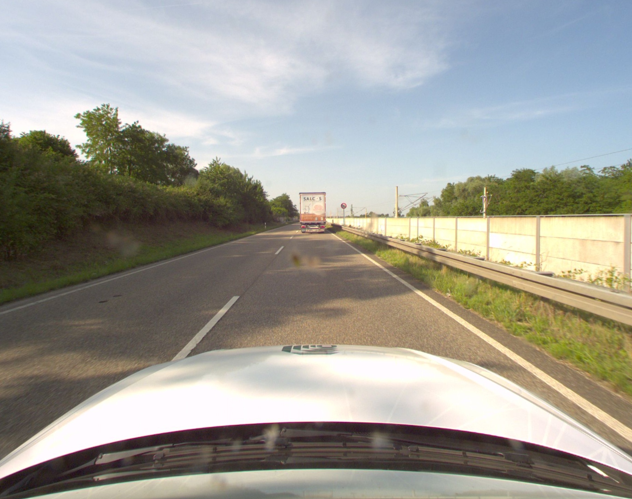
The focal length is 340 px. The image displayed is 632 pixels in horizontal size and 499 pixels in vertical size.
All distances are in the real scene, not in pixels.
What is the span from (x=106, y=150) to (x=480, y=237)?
4169cm

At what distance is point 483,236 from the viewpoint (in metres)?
24.1

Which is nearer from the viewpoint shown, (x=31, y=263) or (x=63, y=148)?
(x=31, y=263)

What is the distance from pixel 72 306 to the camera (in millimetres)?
5902

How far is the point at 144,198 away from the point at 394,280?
65.8ft

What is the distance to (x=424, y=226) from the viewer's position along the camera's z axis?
36162 millimetres

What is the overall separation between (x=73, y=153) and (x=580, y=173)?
87.0m

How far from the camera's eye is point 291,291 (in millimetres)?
7252

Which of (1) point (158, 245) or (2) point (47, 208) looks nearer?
(2) point (47, 208)

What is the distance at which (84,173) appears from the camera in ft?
58.0

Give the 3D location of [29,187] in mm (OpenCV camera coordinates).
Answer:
(-10522, -2239, 11798)

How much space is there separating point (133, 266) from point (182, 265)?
1471mm

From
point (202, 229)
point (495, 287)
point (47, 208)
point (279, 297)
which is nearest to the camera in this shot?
point (279, 297)

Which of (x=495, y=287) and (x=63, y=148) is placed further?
(x=63, y=148)

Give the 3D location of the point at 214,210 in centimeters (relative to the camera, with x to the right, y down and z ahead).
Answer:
(-1104, -417, 3548)

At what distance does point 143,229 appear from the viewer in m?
21.6

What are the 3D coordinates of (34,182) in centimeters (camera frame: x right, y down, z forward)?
(-1051, -248, 1196)

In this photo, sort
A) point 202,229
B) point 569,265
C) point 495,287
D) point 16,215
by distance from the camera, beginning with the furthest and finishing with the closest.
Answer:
point 202,229 → point 569,265 → point 16,215 → point 495,287

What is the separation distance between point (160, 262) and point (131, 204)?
11.1 metres

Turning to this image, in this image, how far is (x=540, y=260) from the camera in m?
18.3

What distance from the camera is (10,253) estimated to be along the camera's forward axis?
387 inches

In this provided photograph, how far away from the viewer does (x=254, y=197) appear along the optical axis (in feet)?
178

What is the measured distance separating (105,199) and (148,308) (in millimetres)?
15609
